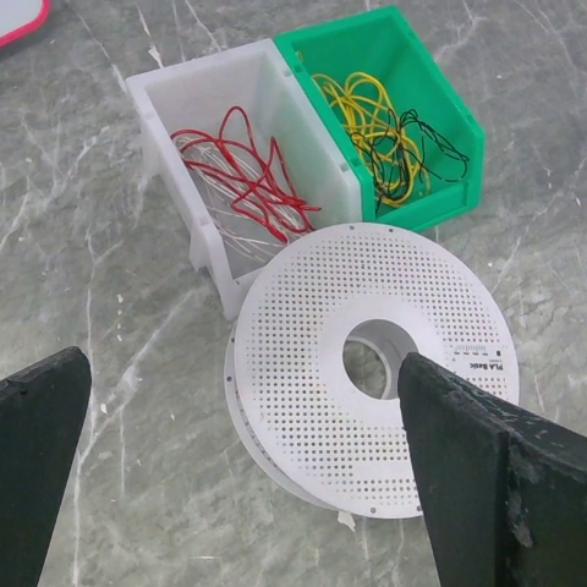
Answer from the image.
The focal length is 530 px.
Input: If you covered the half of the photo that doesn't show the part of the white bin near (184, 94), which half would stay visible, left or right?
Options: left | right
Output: left
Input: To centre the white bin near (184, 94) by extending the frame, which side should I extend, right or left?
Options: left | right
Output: left
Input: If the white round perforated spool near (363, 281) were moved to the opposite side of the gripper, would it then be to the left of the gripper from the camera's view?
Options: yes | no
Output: yes
